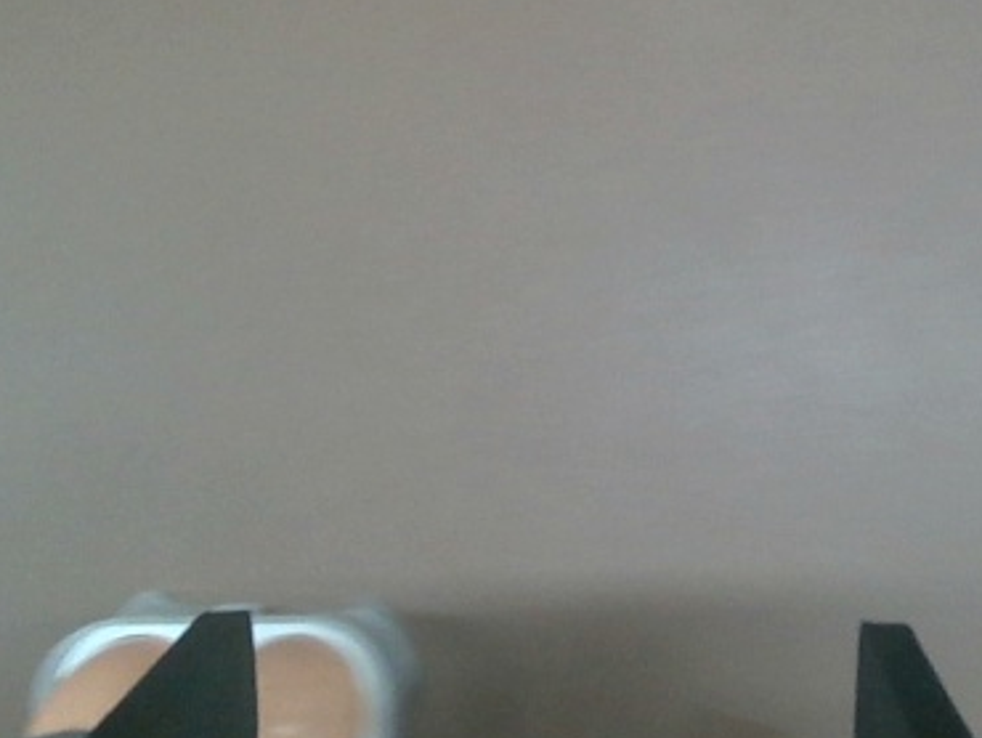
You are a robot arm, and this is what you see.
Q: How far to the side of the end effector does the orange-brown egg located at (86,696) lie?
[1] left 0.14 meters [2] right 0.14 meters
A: [1] left 0.14 meters
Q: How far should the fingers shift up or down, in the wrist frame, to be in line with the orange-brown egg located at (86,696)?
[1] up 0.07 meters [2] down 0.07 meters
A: [2] down 0.07 meters
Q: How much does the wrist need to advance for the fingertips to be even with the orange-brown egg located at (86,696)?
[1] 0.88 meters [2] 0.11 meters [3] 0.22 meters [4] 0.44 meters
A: [2] 0.11 meters
